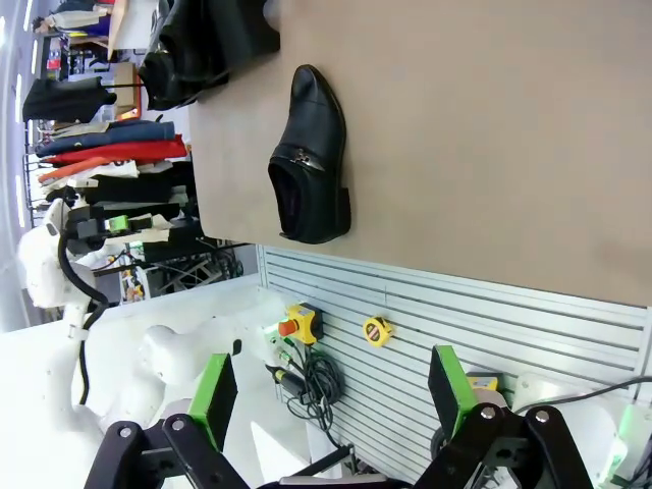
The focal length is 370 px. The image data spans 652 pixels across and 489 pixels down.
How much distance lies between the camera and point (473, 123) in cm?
36.6

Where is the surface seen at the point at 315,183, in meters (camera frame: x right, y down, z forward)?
(-0.015, -0.094, 0.500)

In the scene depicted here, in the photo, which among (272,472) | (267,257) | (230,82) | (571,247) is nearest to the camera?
(571,247)

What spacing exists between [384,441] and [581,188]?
0.744 m

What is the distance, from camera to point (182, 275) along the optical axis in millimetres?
3508

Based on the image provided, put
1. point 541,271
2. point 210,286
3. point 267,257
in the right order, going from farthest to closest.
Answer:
point 210,286
point 267,257
point 541,271

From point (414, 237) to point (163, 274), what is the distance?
11.343 ft

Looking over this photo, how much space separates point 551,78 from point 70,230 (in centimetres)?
77.8

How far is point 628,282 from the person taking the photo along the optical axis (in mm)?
265

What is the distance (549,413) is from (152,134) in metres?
1.931

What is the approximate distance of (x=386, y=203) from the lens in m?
0.492

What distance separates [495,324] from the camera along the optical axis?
21.14 inches

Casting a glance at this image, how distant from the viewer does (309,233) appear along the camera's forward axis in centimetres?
52.3

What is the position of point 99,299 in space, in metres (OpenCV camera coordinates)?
(-0.463, 0.095, 0.654)

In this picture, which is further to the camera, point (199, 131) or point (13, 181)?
point (13, 181)

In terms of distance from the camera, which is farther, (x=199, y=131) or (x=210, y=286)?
(x=210, y=286)

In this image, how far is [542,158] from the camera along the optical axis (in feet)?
1.030

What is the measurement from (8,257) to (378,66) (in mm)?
6017

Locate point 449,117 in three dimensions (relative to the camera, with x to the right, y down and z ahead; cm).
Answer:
(14.0, -15.3, 38.6)

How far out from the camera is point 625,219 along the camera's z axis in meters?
0.259

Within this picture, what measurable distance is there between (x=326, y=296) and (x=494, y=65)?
0.652 metres

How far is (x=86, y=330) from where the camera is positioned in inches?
25.94

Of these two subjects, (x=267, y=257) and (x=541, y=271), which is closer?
(x=541, y=271)
